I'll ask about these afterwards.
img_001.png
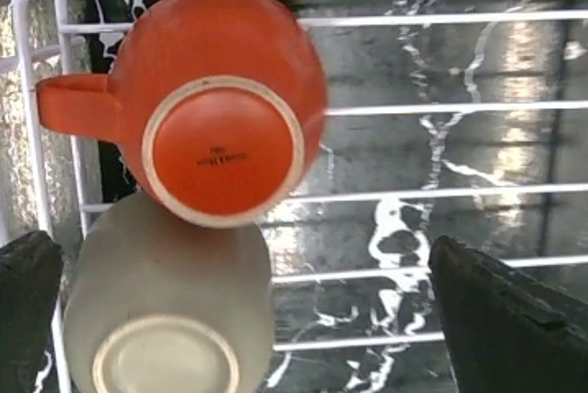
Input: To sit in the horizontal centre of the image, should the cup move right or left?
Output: right
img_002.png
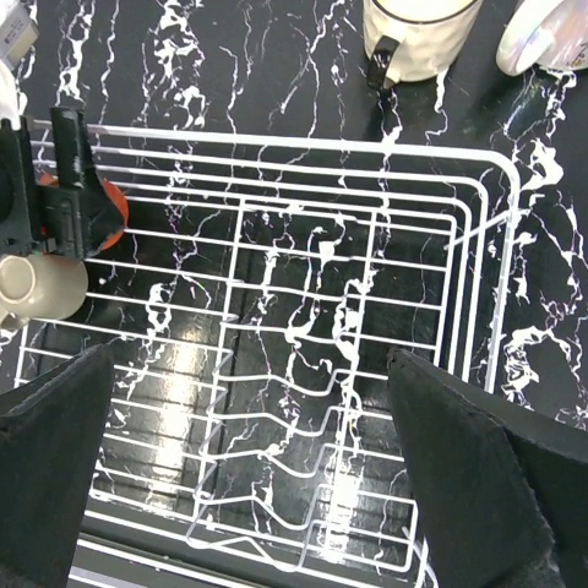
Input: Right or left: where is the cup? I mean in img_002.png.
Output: left
